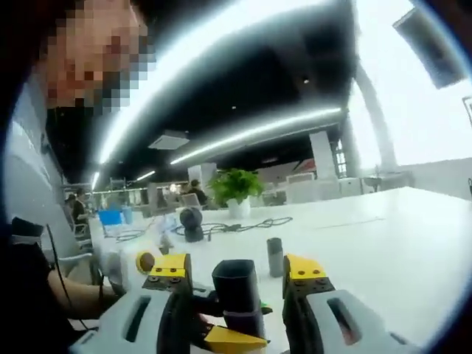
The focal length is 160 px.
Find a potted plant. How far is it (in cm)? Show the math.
Position in the image: (233, 184)
Edge pixels: (222, 205), (253, 172)
Size in pixels = sqrt((253 - 222)**2 + (205 - 172)**2) = 45 px
Actual size ~ 27.7 cm
Depth = focal length * actual size / size in pixels = 160 * 27.7 / 45 = 98.5 cm
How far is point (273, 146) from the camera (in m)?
5.165
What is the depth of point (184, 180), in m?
5.068
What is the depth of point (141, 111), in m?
2.301
